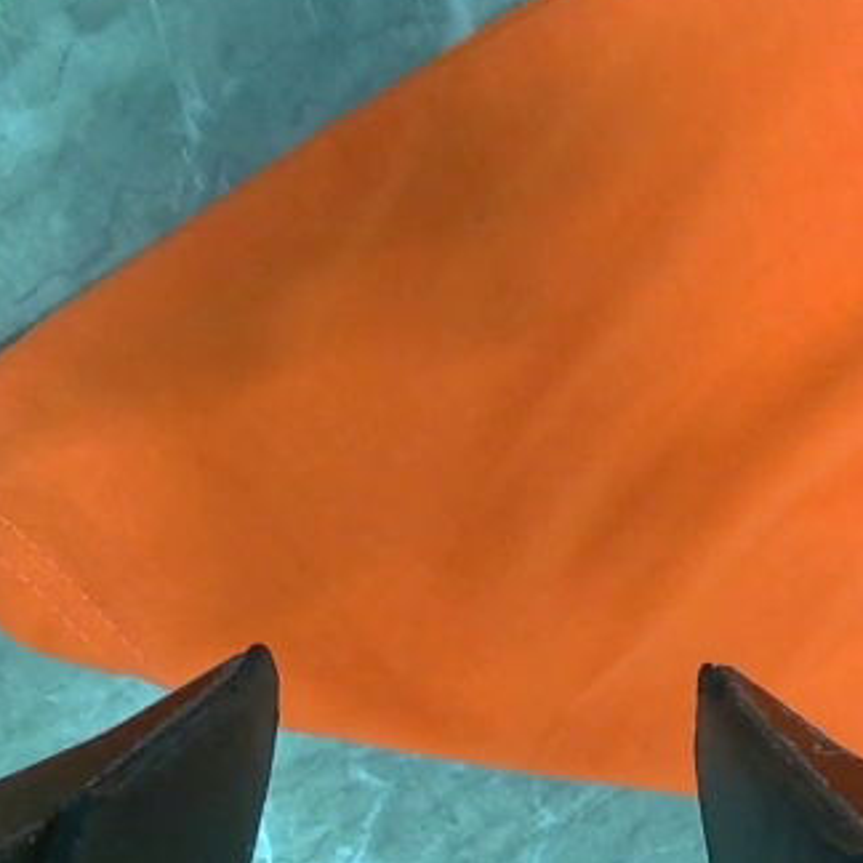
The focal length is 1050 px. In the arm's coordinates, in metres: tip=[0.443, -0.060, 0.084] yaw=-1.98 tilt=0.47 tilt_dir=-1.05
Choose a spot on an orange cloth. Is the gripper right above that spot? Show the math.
Orange cloth: pixel (856, 310)
Spot straight below the gripper: (395, 484)
Gap right in the picture ≈ 0.099 m
Gap up in the picture ≈ 0.029 m
Picture right, in the arm's axes = (cos(yaw), sin(yaw)) = (cos(-1.98), sin(-1.98)) = (-0.398, -0.917)
Picture up, in the arm's axes = (-sin(yaw), cos(yaw)) = (0.917, -0.398)
Move = gap right × picture right + gap up × picture up = 0.099 × (-0.398, -0.917) + 0.029 × (0.917, -0.398) = (-0.013, -0.102) m
New position = tip + move = (0.443, -0.060) + (-0.013, -0.102) = (0.430, -0.162) m
Distance to move = √((-0.013)² + (-0.102)²) = 0.103 m
Lined up (within 0.02 m)? 0.103 ≥ 0.02, so no
